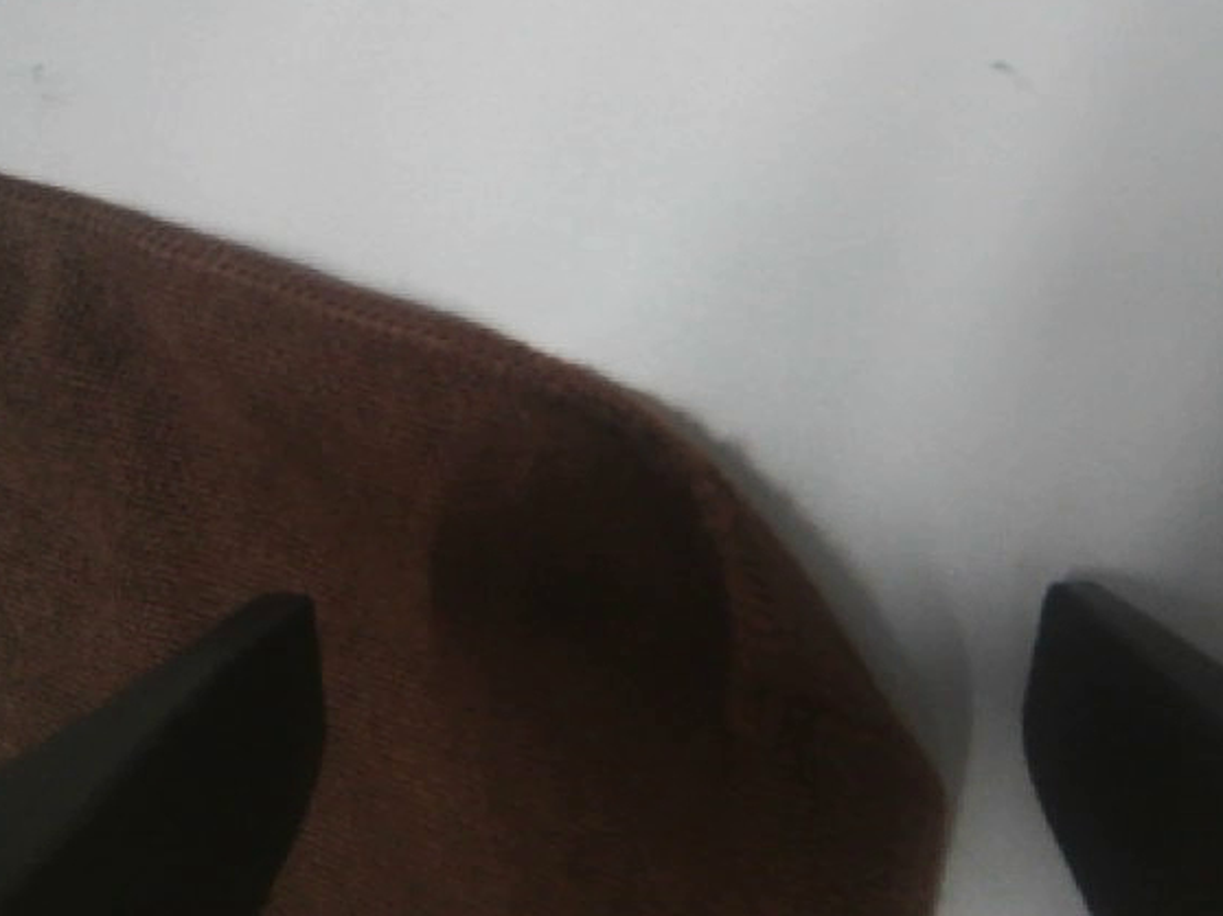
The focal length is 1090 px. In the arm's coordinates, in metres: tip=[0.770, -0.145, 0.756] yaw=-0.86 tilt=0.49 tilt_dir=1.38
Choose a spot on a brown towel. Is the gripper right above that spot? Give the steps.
Brown towel: at (612, 735)
Going straight down, the gripper lands at: (681, 669)
Error right in the image ≈ -0.009 m
Error up in the image ≈ -0.008 m
Image right, in the arm's axes = (cos(yaw), sin(yaw)) = (cos(-0.86), sin(-0.86)) = (0.652, -0.758)
Image up, in the arm's axes = (-sin(yaw), cos(yaw)) = (0.758, 0.652)
Move = error right × image right + error up × image up = -0.009 × (0.652, -0.758) + (-0.008) × (0.758, 0.652) = (-0.012, 0.002) m
New position = tip + move = (0.770, -0.145) + (-0.012, 0.002) = (0.758, -0.143) m
Length of the move = √((-0.012)² + 0.002²) = 0.012 m
Lined up (within 0.02 m)? 0.012 < 0.02, so yes
